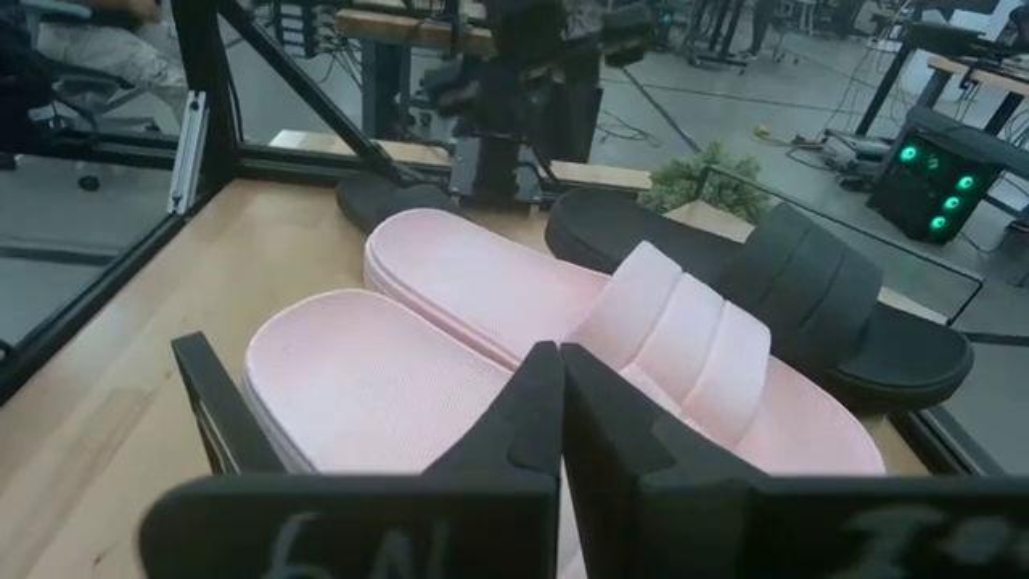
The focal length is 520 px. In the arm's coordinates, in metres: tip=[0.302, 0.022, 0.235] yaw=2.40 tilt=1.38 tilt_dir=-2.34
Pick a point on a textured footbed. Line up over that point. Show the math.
Textured footbed: pixel (508, 298)
Where the gripper would land: below the image
Offset right in the image ≈ -0.005 m
Offset up in the image ≈ 0.112 m
Image right, in the arm's axes = (cos(yaw), sin(yaw)) = (cos(2.40), sin(2.40)) = (-0.737, 0.675)
Image up, in the arm's axes = (-sin(yaw), cos(yaw)) = (-0.675, -0.737)
Move = offset right · image right + offset up · image up = -0.005 · (-0.737, 0.675) + 0.112 · (-0.675, -0.737) = (-0.072, -0.086) m
New position = tip + move = (0.302, 0.022) + (-0.072, -0.086) = (0.230, -0.064) m
Distance to move = √((-0.072)² + (-0.086)²) = 0.112 m
Lined up already (within 0.02 m)? 0.112 ≥ 0.02, so no
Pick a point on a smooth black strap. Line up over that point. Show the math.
Smooth black strap: pixel (798, 279)
Where the gripper would land: below the image
Offset right in the image ≈ 0.140 m
Offset up in the image ≈ 0.142 m
Image right, in the arm's axes = (cos(yaw), sin(yaw)) = (cos(2.40), sin(2.40)) = (-0.737, 0.675)
Image up, in the arm's axes = (-sin(yaw), cos(yaw)) = (-0.675, -0.737)
Move = offset right · image right + offset up · image up = 0.140 · (-0.737, 0.675) + 0.142 · (-0.675, -0.737) = (-0.199, -0.010) m
New position = tip + move = (0.302, 0.022) + (-0.199, -0.010) = (0.103, 0.012) m
Distance to move = √((-0.199)² + (-0.010)²) = 0.199 m
Lined up already (within 0.02 m)? 0.199 ≥ 0.02, so no
